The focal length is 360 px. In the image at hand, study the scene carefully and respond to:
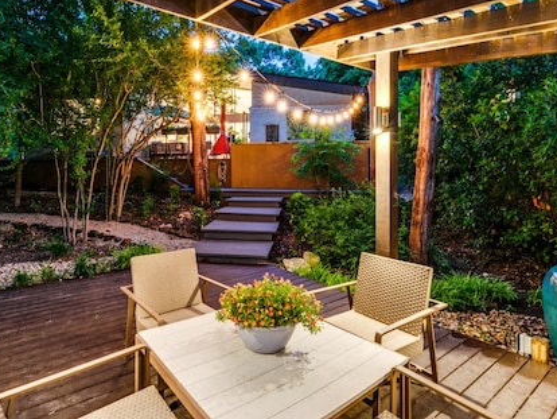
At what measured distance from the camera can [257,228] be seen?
639 cm

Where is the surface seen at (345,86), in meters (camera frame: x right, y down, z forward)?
(2.35, -4.50, 12.85)

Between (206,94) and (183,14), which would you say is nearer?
(183,14)

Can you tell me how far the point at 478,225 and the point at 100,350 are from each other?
5396mm

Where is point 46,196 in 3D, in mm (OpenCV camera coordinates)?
(-6482, -394, 9341)

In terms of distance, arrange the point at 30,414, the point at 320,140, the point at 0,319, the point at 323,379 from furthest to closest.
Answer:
the point at 320,140, the point at 0,319, the point at 30,414, the point at 323,379

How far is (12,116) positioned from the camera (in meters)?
4.66

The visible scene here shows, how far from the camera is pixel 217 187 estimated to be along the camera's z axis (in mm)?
9173

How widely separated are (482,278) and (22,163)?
9197 mm

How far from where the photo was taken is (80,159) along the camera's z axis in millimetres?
5395

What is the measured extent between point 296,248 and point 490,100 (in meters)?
3.73

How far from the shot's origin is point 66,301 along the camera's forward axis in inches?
150

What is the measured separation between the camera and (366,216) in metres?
5.97

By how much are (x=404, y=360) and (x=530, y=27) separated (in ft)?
8.02

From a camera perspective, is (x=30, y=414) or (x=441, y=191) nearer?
(x=30, y=414)

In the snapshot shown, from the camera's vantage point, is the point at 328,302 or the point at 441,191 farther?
the point at 441,191

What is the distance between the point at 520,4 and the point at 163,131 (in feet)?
22.0

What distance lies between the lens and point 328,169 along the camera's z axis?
7887 mm

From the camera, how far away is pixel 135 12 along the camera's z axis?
17.2ft

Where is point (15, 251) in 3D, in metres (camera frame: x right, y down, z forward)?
(-4.29, 0.66, 5.50)

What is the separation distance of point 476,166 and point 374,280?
143 inches

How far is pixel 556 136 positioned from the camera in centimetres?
442

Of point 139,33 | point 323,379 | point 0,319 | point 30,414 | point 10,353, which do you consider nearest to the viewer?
point 323,379
